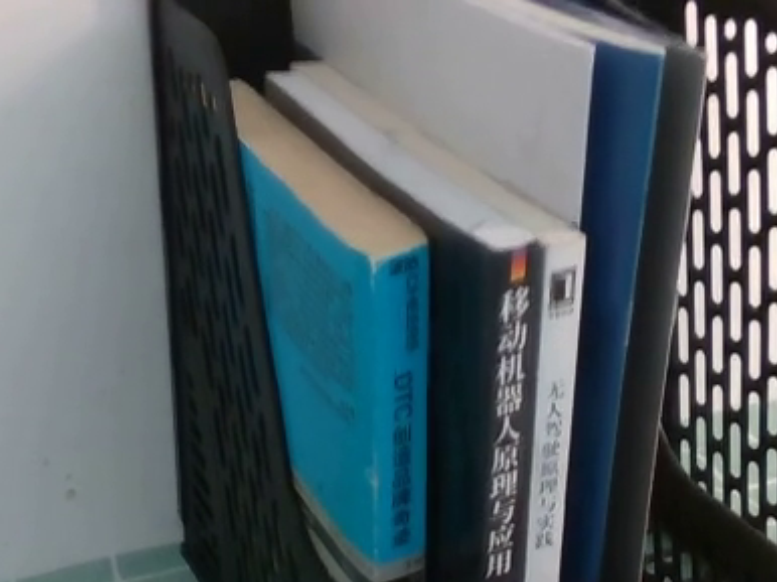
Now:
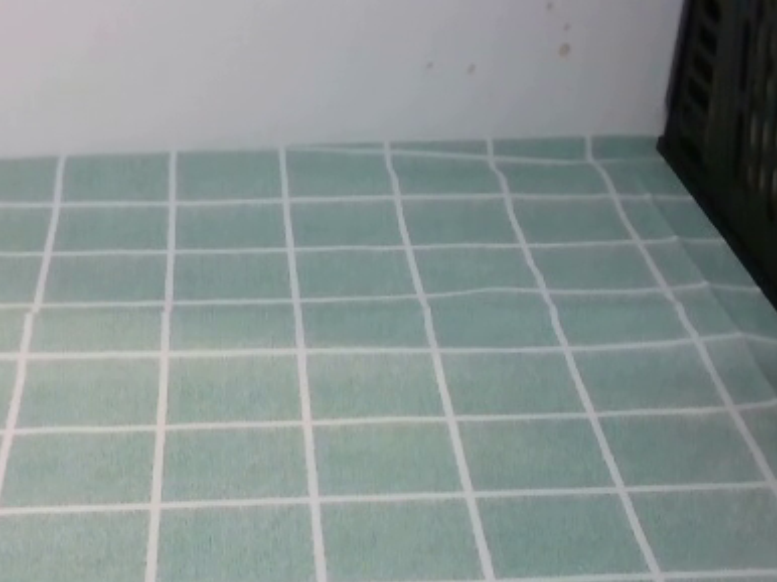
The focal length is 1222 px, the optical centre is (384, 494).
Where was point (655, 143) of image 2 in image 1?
[178, 550]
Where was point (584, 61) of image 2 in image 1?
[93, 495]
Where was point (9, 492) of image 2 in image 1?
out of view
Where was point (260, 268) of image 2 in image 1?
out of view
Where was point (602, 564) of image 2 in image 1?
out of view
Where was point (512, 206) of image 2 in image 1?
out of view
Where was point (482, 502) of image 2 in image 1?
out of view
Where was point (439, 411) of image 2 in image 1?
out of view
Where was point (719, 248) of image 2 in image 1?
out of view
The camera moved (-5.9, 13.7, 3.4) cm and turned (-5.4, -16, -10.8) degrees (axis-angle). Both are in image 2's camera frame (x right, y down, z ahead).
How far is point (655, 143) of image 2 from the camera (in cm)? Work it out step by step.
In image 1: (178, 550)
Lens distortion: small
With the camera's turn undone = (178, 550) rotated by (5.4, 16, 10.8) degrees = (524, 428)
Disparity in y = 428 - 143 = 285 px
Pixels from centre = 428 - 494 = -66 px
Depth = (focal length * move down - pixels from centre * move ahead) / disparity = (1222 * 13.7 - (-66) * 3.4) / 285 = (16741.4 - (-224.4)) / 285 = 16965.8 / 285 = 59.5 cm
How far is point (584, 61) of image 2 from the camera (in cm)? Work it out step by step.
In image 1: (93, 495)
Lens distortion: small
With the camera's turn undone = (93, 495) rotated by (5.4, 16, 10.8) degrees = (453, 359)
Disparity in y = 359 - 61 = 298 px
Pixels from centre = 359 - 494 = -135 px
Depth = (focal length * move down - pixels from centre * move ahead) / disparity = (1222 * 13.7 - (-135) * 3.4) / 298 = (16741.4 - (-459)) / 298 = 17200.4 / 298 = 57.7 cm
